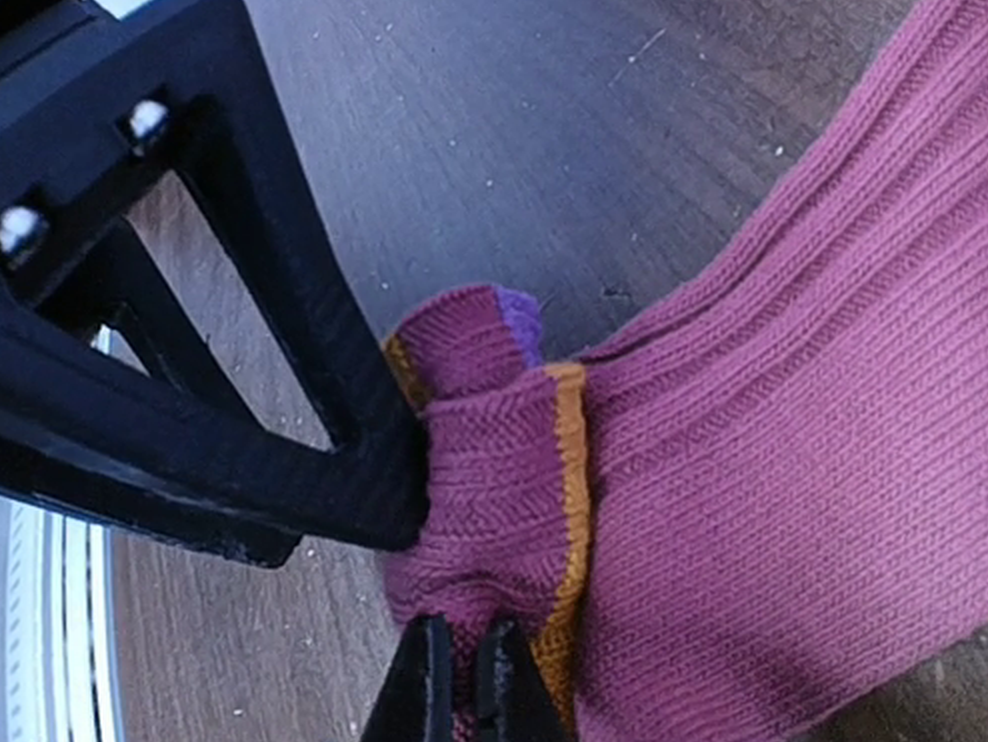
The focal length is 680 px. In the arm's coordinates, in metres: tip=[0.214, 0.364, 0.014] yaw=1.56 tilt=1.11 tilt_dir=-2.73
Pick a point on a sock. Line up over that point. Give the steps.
Sock: at (847, 407)
Spot straight below the gripper: (527, 643)
Offset right in the picture ~ 0.059 m
Offset up in the picture ~ 0.024 m
Picture right, in the arm's axes = (cos(yaw), sin(yaw)) = (cos(1.56), sin(1.56)) = (0.011, 1.000)
Picture up, in the arm's axes = (-sin(yaw), cos(yaw)) = (-1.000, 0.011)
Move = offset right * picture right + offset up * picture up = 0.059 * (0.011, 1.000) + 0.024 * (-1.000, 0.011) = (-0.023, 0.059) m
Target = tip + move = (0.214, 0.364) + (-0.023, 0.059) = (0.191, 0.423) m
Distance to move = sqrt((-0.023)**2 + 0.059**2) = 0.063 m
Lined up before the move (within 0.02 m)? 0.063 >= 0.02, so no
